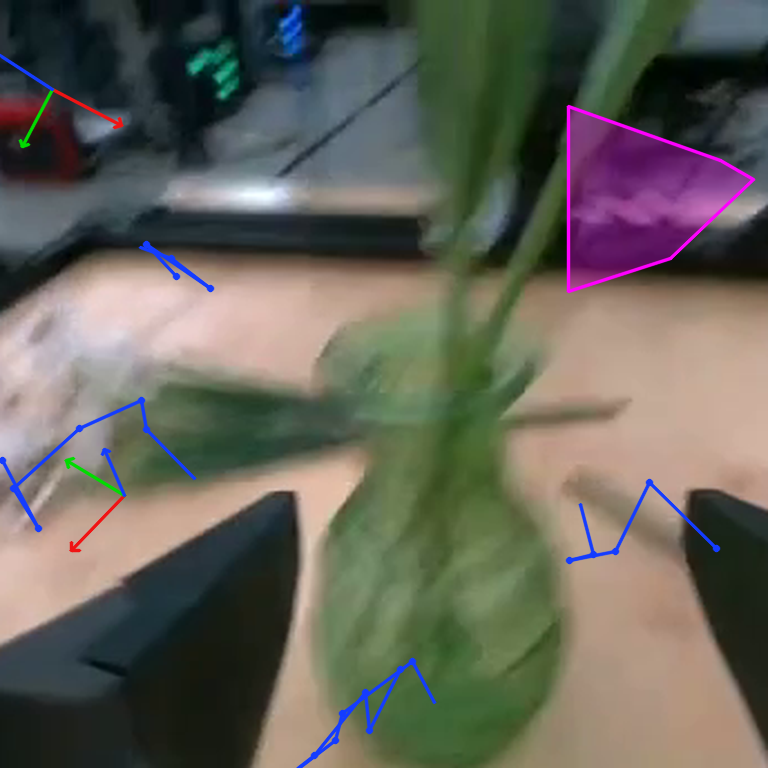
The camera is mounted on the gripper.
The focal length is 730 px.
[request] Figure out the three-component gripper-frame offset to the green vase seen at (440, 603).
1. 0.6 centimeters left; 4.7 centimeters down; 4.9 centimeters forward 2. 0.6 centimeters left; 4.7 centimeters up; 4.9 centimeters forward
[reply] 1. 0.6 centimeters left; 4.7 centimeters down; 4.9 centimeters forward
